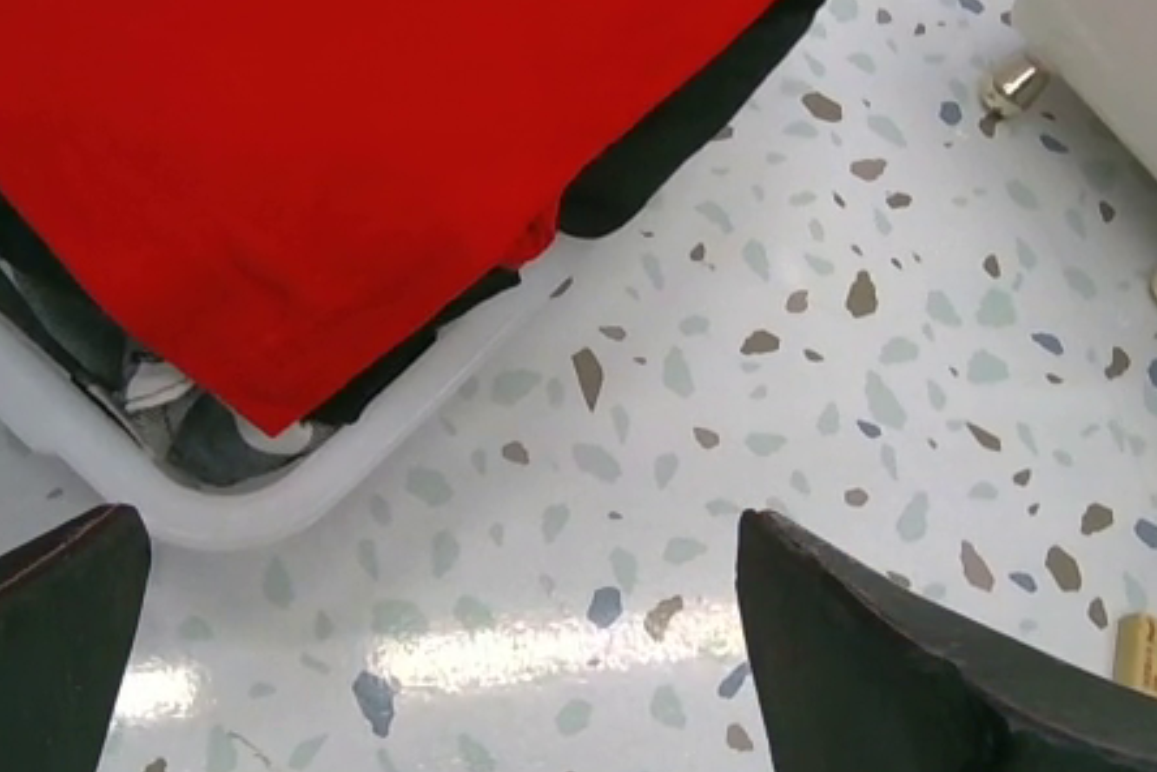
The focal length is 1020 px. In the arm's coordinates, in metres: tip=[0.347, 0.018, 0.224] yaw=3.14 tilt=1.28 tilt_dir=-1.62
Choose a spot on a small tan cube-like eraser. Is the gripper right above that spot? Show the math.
Small tan cube-like eraser: at (1150, 653)
Going straight down, the gripper lands at: (353, 702)
Error right in the image ≈ 0.305 m
Error up in the image ≈ 0.020 m
Image right, in the arm's axes = (cos(yaw), sin(yaw)) = (cos(3.14), sin(3.14)) = (-1.000, 0.002)
Image up, in the arm's axes = (-sin(yaw), cos(yaw)) = (-0.002, -1.000)
Move = error right · image right + error up · image up = 0.305 · (-1.000, 0.002) + 0.020 · (-0.002, -1.000) = (-0.305, -0.019) m
Goal = tip + move = (0.347, 0.018) + (-0.305, -0.019) = (0.042, -0.001) m
Length of the move = √((-0.305)² + (-0.019)²) = 0.306 m
Lined up (within 0.02 m)? 0.306 ≥ 0.02, so no
